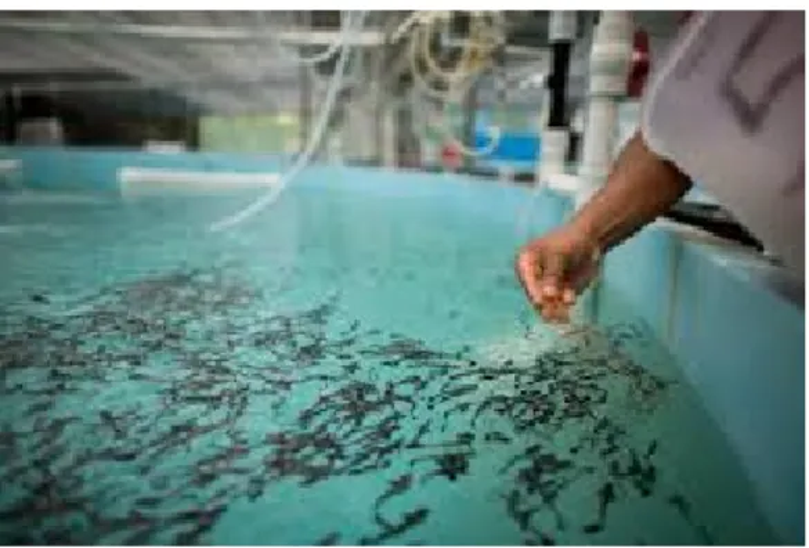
Is the vertical pipe at <605, 97> less than 1.9 m away from where the picture was taken? Answer in JSON.
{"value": false}
Depth estimate for the surface at <773, 175>, please. [m] Answer in JSON.
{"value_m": 1.30}
How far away does the surface at <18, 469> sit from the point where this was shot in m? Answer in JSON.
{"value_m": 1.38}
how far is it the vertical pipe at <605, 97> to the surface at <733, 56>
[m] Answer in JSON.
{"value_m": 1.12}
Kindly provide the distance between the surface at <281, 454> and the surface at <773, 175>. [m] Answer in JSON.
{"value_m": 0.69}
Could you estimate how far the surface at <733, 56> is from the camera in m? Answer in JSON.
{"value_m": 1.33}
From this vantage point, how far off is the surface at <281, 454> in m? Answer in JSON.
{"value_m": 1.43}
